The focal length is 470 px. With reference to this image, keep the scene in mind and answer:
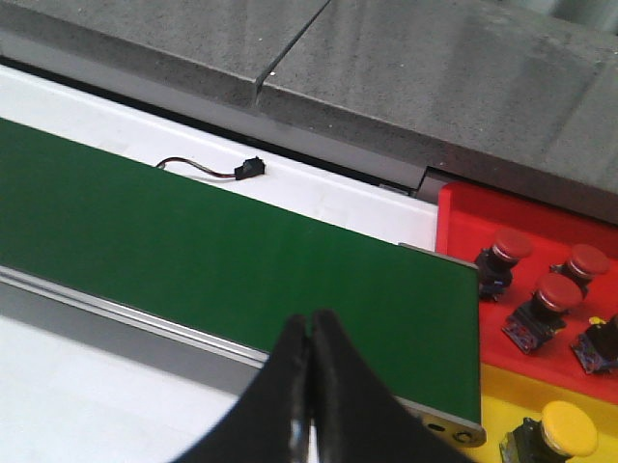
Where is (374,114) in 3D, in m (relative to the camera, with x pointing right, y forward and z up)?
(0.079, 0.551, 0.123)

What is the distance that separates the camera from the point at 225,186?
22.00 inches

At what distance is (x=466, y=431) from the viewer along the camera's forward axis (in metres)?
0.324

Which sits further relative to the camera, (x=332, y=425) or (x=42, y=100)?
(x=42, y=100)

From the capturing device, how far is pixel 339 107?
54.9cm

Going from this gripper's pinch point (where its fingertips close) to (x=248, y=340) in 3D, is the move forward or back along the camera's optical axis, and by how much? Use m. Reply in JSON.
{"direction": "forward", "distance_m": 0.221}

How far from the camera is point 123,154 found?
56.6 centimetres

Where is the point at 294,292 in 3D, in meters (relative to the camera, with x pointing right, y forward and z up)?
(-0.010, 0.377, -0.057)

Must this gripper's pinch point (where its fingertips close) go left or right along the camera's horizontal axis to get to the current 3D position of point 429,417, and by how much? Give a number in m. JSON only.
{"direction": "right", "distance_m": 0.081}

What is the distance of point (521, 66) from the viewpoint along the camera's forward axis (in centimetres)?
74.4

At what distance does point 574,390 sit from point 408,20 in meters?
0.623

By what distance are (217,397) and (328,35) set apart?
0.529 metres

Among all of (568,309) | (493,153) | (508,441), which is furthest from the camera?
(493,153)

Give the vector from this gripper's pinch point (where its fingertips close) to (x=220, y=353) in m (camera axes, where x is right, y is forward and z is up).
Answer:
(-0.064, 0.224, -0.063)

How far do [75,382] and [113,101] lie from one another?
402 millimetres

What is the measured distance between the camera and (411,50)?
0.711 m

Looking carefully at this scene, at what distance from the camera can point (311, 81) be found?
0.580 m

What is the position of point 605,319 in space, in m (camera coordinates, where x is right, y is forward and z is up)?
(0.318, 0.508, -0.105)

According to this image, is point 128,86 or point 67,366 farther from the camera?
point 128,86

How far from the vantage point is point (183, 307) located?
0.349 m

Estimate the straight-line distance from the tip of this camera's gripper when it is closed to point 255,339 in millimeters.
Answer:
233

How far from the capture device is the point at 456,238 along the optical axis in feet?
1.846

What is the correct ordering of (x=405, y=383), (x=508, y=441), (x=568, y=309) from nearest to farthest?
(x=405, y=383) → (x=508, y=441) → (x=568, y=309)

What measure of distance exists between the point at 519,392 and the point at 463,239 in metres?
0.198

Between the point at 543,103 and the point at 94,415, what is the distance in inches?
25.34

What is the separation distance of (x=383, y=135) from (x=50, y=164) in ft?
1.137

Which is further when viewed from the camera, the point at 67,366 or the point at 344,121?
the point at 344,121
